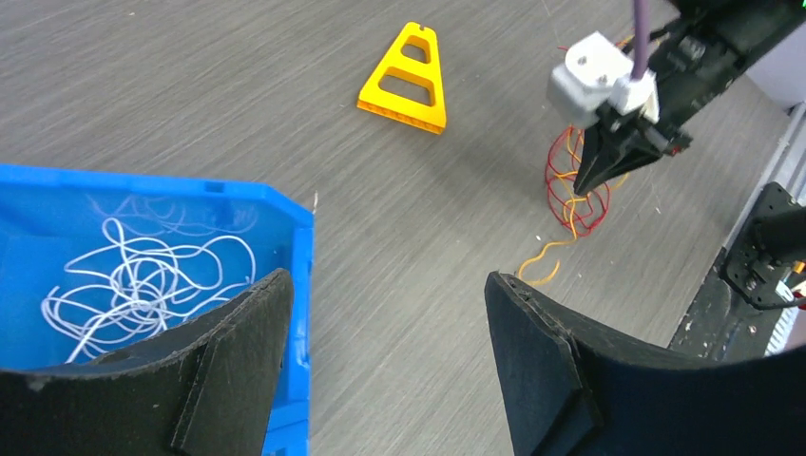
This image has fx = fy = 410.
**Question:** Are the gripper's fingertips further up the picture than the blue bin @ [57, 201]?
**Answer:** no

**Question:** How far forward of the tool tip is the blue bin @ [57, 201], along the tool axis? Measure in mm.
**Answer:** approx. 98 mm

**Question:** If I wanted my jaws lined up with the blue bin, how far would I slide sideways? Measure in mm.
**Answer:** left by 216 mm

